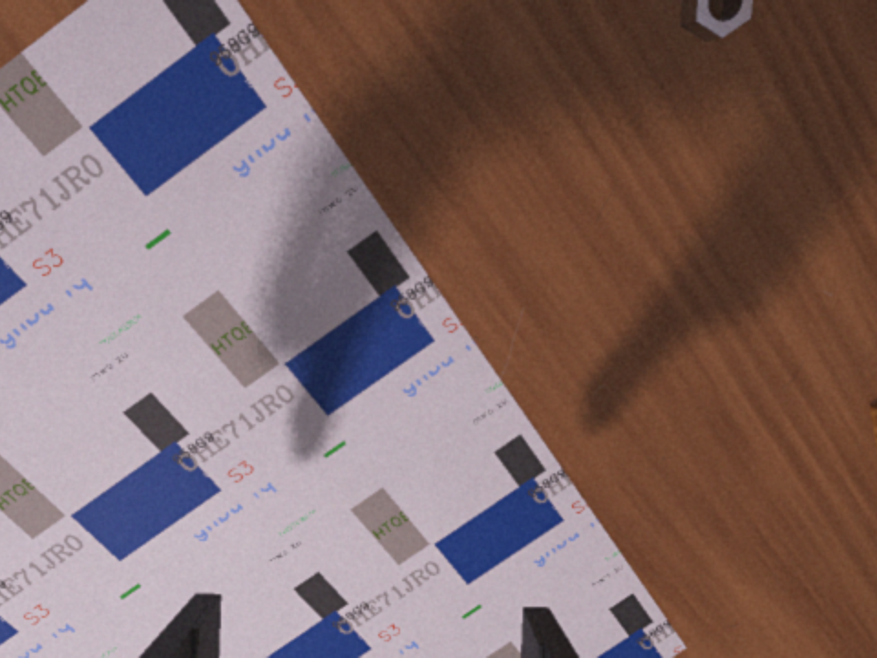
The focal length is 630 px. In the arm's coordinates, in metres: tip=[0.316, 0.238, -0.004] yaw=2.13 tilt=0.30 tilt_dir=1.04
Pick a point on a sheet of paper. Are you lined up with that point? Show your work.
Sheet of paper: at (172, 382)
Going straight down, the gripper lands at: (357, 509)
Offset right in the image ≈ -0.057 m
Offset up in the image ≈ 0.047 m
Image right, in the arm's axes = (cos(yaw), sin(yaw)) = (cos(2.13), sin(2.13)) = (-0.531, 0.848)
Image up, in the arm's axes = (-sin(yaw), cos(yaw)) = (-0.848, -0.531)
Move = offset right × image right + offset up × image up = -0.057 × (-0.531, 0.848) + 0.047 × (-0.848, -0.531) = (-0.010, -0.073) m
New position = tip + move = (0.316, 0.238) + (-0.010, -0.073) = (0.306, 0.165) m
Distance to move = √((-0.010)² + (-0.073)²) = 0.074 m
Lined up (within 0.02 m)? 0.074 ≥ 0.02, so no
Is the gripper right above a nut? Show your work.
Nut: at (706, 26)
Going straight down, the gripper lands at: (357, 509)
Offset right in the image ≈ 0.094 m
Offset up in the image ≈ 0.152 m
Image right, in the arm's axes = (cos(yaw), sin(yaw)) = (cos(2.13), sin(2.13)) = (-0.531, 0.848)
Image up, in the arm's axes = (-sin(yaw), cos(yaw)) = (-0.848, -0.531)
Move = offset right × image right + offset up × image up = 0.094 × (-0.531, 0.848) + 0.152 × (-0.848, -0.531) = (-0.179, -0.001) m
New position = tip + move = (0.316, 0.238) + (-0.179, -0.001) = (0.137, 0.237) m
Distance to move = √((-0.179)² + (-0.001)²) = 0.179 m
Lined up (within 0.02 m)? 0.179 ≥ 0.02, so no
